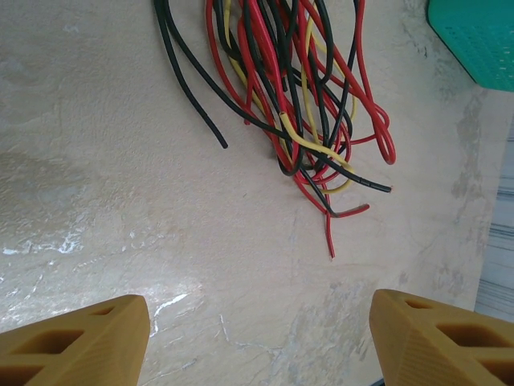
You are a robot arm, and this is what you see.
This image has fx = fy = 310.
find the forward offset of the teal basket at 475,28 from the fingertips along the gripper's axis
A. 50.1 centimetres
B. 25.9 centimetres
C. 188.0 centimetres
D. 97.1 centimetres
B
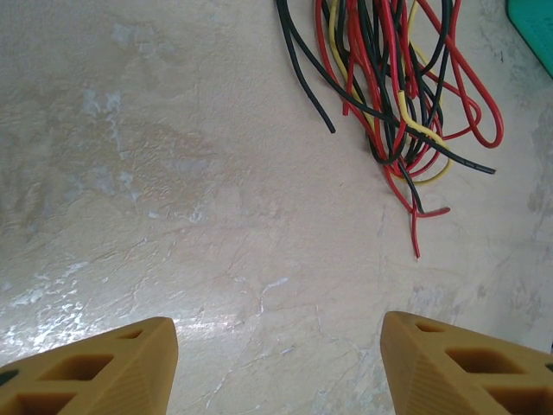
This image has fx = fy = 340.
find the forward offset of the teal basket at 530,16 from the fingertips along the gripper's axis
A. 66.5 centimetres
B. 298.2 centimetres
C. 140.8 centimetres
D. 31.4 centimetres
D
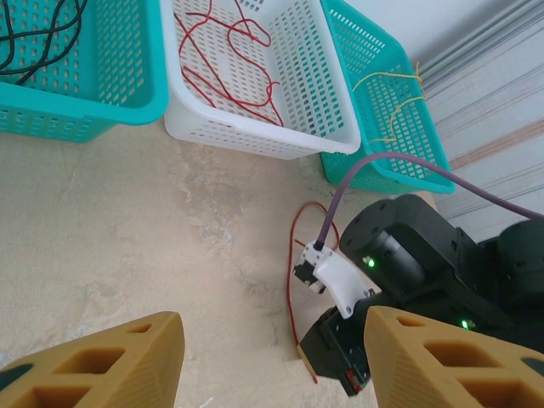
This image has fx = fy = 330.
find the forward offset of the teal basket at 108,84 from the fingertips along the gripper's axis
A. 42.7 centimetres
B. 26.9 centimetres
B
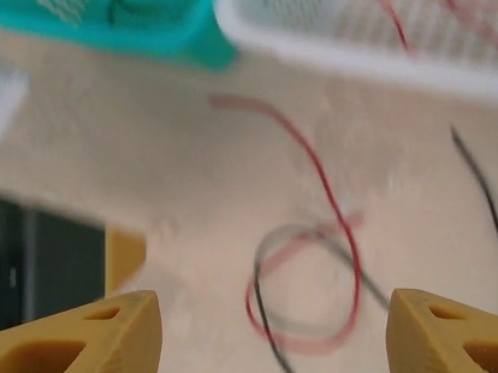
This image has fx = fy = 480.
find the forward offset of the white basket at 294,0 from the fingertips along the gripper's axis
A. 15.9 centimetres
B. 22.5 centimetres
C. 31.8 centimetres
C
